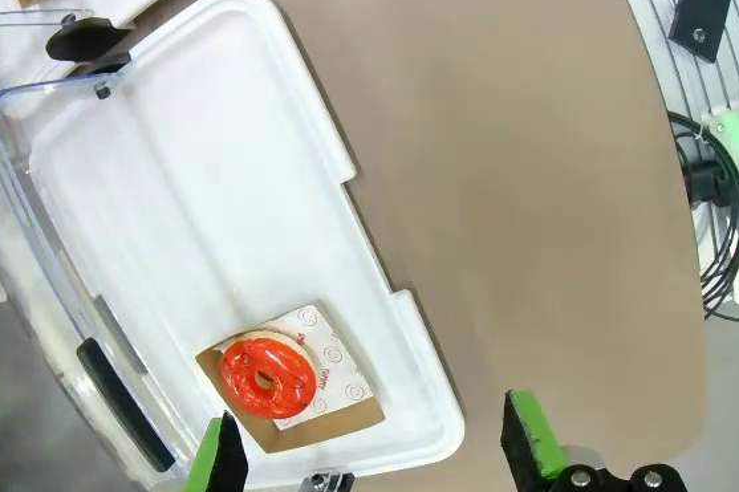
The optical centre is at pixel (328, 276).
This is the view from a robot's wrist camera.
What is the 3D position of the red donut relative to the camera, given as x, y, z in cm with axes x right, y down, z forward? (-5.4, 8.9, 42.5)
